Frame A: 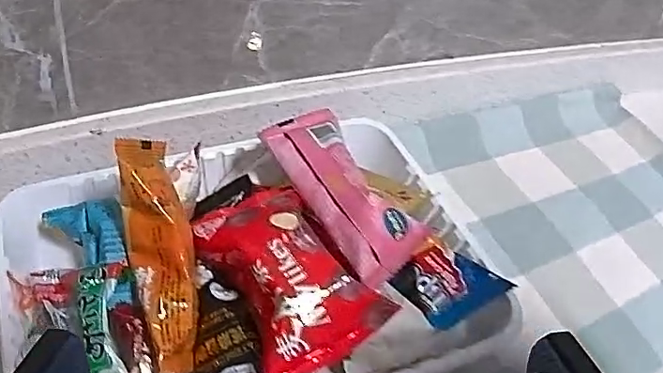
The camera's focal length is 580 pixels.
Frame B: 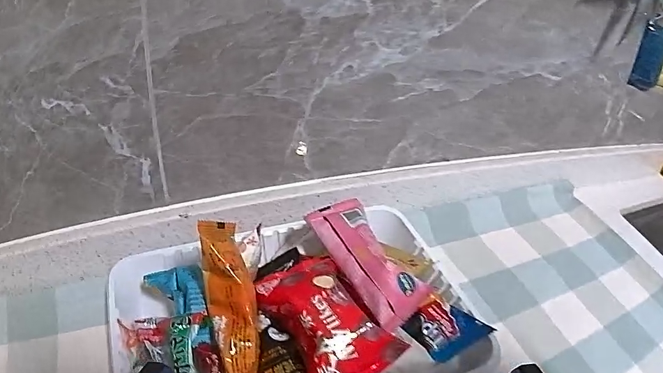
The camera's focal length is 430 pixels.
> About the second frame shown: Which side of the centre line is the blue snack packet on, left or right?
right
